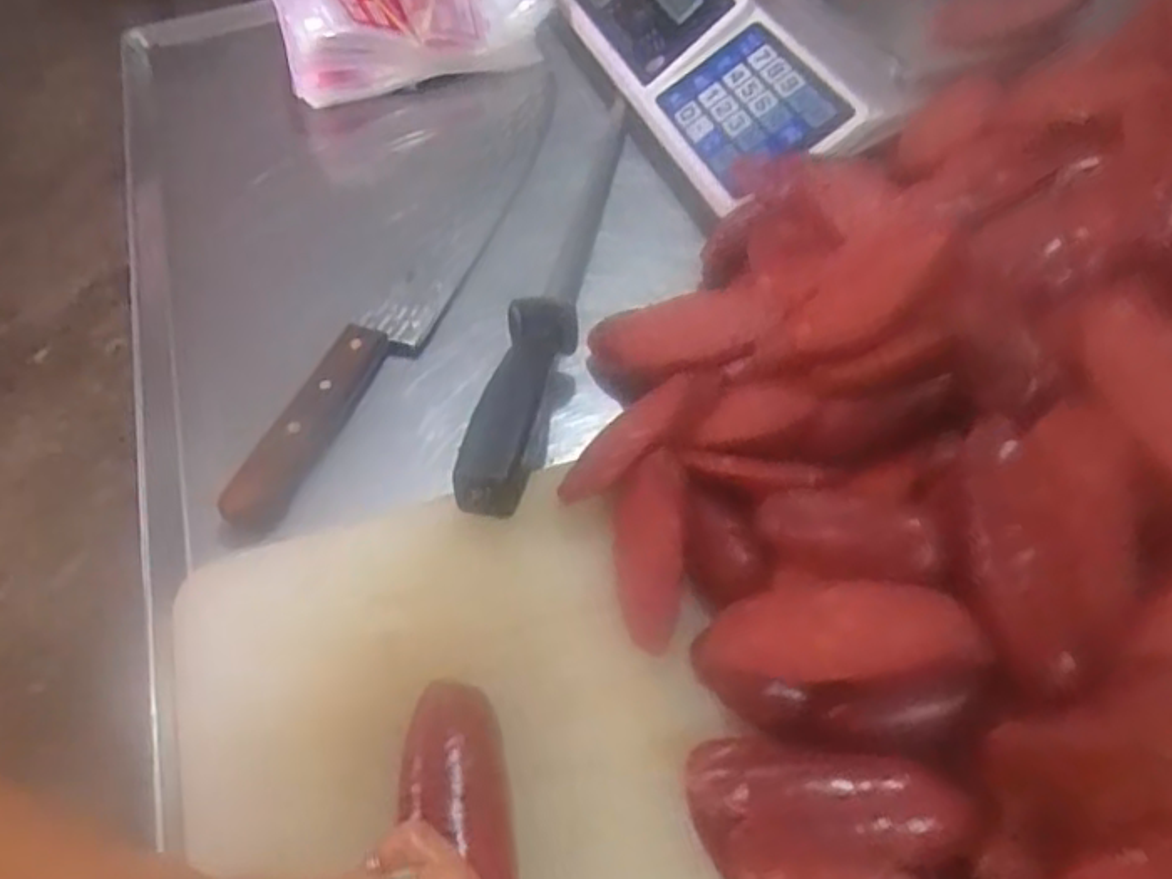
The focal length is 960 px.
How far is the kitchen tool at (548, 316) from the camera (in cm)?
52.9
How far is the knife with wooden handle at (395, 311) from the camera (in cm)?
57.3
